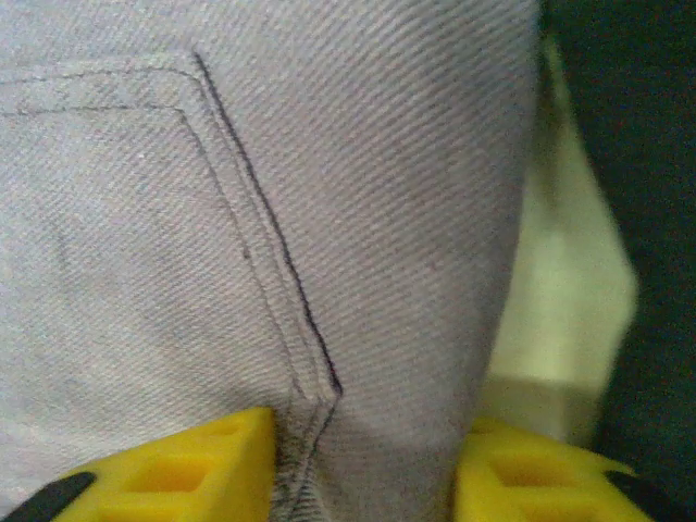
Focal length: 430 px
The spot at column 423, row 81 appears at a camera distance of 0.065m.
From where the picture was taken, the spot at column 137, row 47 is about 0.087m away.
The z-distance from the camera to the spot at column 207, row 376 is 0.099m.
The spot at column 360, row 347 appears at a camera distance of 0.078m.
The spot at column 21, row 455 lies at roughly 0.125m from the camera.
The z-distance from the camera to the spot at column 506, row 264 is 0.075m.
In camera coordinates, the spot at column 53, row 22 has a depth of 0.093m.
